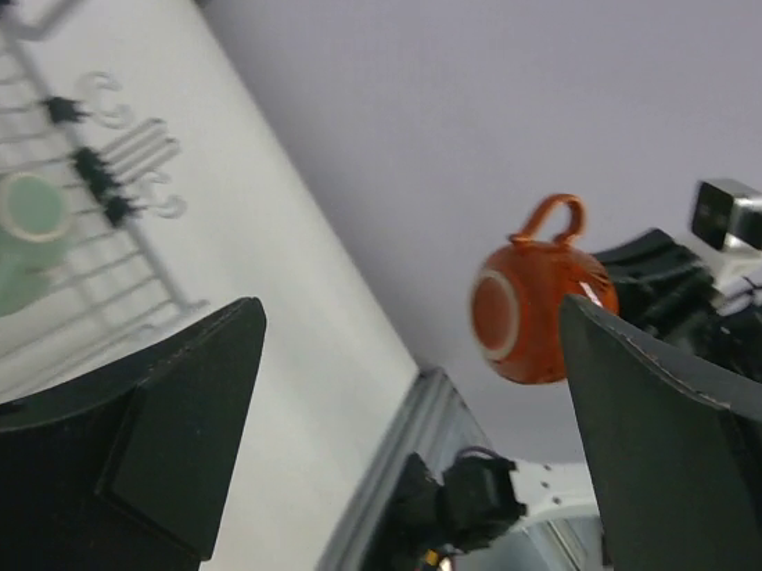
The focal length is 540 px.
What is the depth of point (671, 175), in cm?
73.6
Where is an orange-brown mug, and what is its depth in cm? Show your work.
Pixel: (523, 286)
Edges: (486, 358), (587, 255)
Size in pixels = sqrt((587 - 486)^2 + (358 - 255)^2) = 144 px
Physical size: about 8.0 cm
Distance = focal length * physical size / size in pixels = 540 * 8.0 / 144 = 30.0 cm
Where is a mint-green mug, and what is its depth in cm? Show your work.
Pixel: (11, 216)
Edges: (13, 173), (13, 312)
Size in pixels = 312 - 173 = 139 px
Physical size: about 8.6 cm
Distance = focal length * physical size / size in pixels = 540 * 8.6 / 139 = 33.4 cm
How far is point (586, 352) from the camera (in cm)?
12.4
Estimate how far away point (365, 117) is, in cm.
83.3
